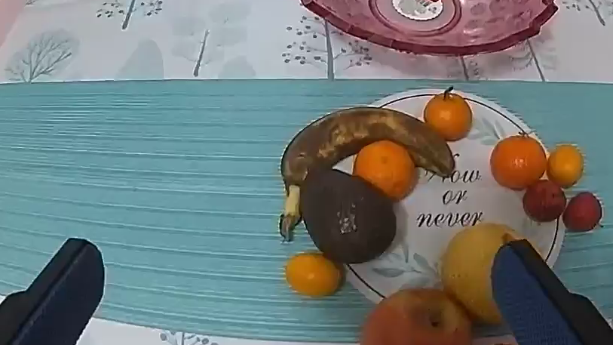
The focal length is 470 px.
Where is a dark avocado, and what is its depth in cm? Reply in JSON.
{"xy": [347, 215], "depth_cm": 29.2}
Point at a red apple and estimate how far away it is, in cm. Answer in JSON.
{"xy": [418, 334], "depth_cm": 23.8}
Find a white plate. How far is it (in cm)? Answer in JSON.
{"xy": [439, 208], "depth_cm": 34.0}
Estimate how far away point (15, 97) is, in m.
0.446
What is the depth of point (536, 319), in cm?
8.4
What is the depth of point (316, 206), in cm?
30.3
